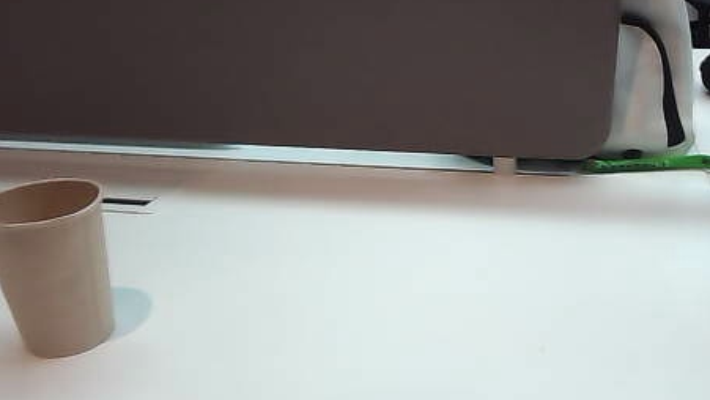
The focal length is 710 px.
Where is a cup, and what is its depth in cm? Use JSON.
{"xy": [41, 225], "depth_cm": 39.4}
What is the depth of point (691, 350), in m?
0.432
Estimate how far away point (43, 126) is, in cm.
79.4
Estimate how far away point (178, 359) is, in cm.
43.1
